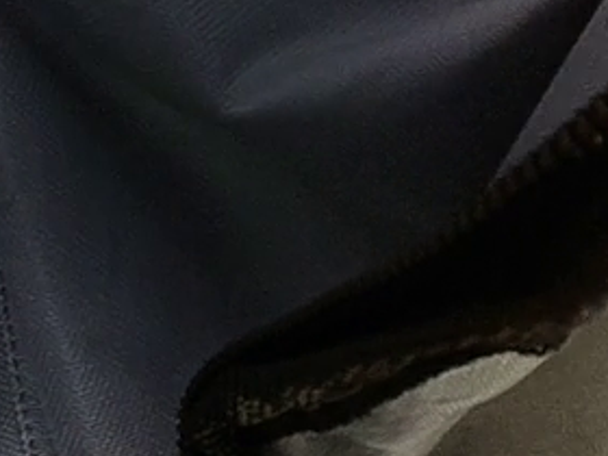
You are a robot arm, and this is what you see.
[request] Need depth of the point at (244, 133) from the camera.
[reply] 5.5 in
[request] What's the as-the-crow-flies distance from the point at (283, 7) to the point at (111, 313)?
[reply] 2.7 in
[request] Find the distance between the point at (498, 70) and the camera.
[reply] 5.6 in
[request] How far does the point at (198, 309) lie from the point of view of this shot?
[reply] 5.7 in
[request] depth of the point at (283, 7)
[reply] 5.4 in
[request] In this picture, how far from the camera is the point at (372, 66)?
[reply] 5.5 in
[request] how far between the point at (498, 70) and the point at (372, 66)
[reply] 1.0 in
